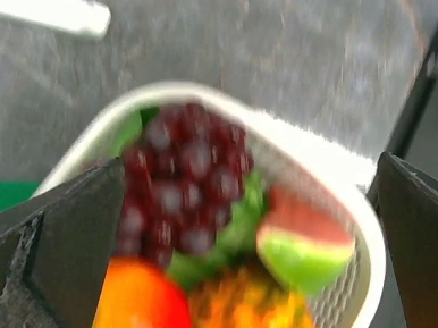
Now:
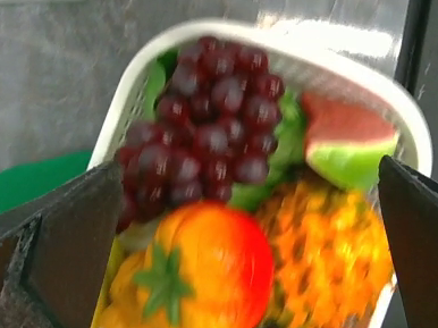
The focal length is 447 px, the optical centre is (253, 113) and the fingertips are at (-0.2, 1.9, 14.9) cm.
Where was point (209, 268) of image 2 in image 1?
out of view
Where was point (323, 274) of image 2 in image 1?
out of view
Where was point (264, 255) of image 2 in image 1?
out of view
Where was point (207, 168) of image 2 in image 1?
[152, 225]
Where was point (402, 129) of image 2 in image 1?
[360, 246]
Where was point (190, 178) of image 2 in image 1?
[133, 232]
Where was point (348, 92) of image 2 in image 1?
[316, 195]
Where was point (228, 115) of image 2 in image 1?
[190, 178]
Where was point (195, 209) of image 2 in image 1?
[126, 265]
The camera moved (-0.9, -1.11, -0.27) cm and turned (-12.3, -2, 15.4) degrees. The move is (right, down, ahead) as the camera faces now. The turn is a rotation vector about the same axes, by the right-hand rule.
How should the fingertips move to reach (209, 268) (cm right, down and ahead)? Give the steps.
Match in image 1: out of view, so can't triangulate
Depth ~ 22.5 cm
Right of the camera = (x - centre x) * depth / focal length = (209 - 253) * 22.5 / 447 = -2.2 cm
Down from the camera = (y - centre y) * depth / focal length = (268 - 113) * 22.5 / 447 = 7.8 cm
Offset = (right, down, depth) - fingertips = (-2.2, 7.8, 22.5) - (-0.2, 1.9, 14.9) = (-2.0, 5.9, 7.6) cm
Would the fingertips close on that exact spot? no
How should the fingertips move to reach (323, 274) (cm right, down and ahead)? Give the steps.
Match in image 1: out of view, so can't triangulate
Depth ~ 27.0 cm
Right of the camera = (x - centre x) * depth / focal length = (323 - 253) * 27.0 / 447 = 4.2 cm
Down from the camera = (y - centre y) * depth / focal length = (274 - 113) * 27.0 / 447 = 9.7 cm
Offset = (right, down, depth) - fingertips = (4.2, 9.7, 27.0) - (-0.2, 1.9, 14.9) = (4.4, 7.8, 12.1) cm
Would the fingertips close on that exact spot? no
